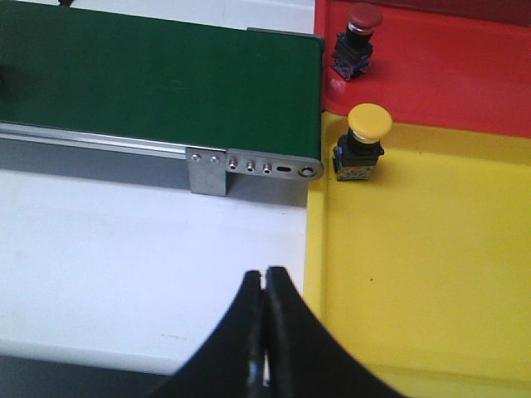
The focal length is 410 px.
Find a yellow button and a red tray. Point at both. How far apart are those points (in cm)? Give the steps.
Yellow button: at (369, 120), depth ~ 34.8 cm
Red tray: at (445, 70), depth ~ 50.0 cm
Gap across the image ~ 15.6 cm
Depth gap = 50.0 - 34.8 = 15.2 cm
Straight-line distance = sqrt(gap across the image**2 + depth gap**2) = sqrt(15.6**2 + 15.2**2) = 21.8 cm
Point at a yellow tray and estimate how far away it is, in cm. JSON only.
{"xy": [417, 279], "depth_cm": 35.4}
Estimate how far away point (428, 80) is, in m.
0.49
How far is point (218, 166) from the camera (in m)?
0.35
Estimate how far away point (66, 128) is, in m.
0.33
